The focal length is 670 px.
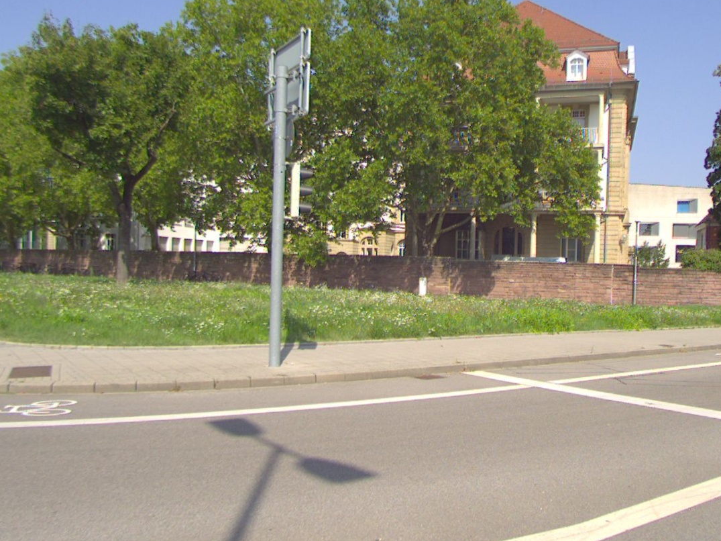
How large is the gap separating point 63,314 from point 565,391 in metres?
9.92

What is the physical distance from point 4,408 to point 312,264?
32.5 m

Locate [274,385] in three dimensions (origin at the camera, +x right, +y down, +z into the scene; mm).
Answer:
(-1186, 1560, 9417)

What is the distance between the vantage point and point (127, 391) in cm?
893

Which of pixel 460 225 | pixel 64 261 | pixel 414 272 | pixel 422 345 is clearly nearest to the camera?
pixel 422 345

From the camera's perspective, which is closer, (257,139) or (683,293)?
(683,293)

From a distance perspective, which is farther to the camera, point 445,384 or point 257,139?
point 257,139

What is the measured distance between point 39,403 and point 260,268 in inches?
1457

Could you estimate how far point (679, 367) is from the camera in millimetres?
12351

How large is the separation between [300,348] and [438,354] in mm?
2627

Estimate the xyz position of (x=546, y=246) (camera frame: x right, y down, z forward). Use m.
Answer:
(14.12, -1.72, 49.60)

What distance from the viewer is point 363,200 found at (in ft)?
125

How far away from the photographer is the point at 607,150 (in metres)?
48.2

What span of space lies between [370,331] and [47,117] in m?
15.7

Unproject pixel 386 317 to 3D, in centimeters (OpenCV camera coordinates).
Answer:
(65, 110, 1594)

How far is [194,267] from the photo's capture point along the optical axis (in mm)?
47364

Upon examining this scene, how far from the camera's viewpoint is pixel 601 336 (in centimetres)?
1697

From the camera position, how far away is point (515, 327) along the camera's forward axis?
17.0 metres

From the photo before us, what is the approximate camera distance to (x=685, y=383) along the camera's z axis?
1040 centimetres

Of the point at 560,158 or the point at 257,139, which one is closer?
the point at 560,158

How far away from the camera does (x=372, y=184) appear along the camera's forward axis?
116ft

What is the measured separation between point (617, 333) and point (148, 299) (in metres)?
12.8

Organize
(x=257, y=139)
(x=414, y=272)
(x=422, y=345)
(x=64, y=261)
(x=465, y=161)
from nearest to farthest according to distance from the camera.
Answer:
(x=422, y=345) < (x=465, y=161) < (x=414, y=272) < (x=257, y=139) < (x=64, y=261)
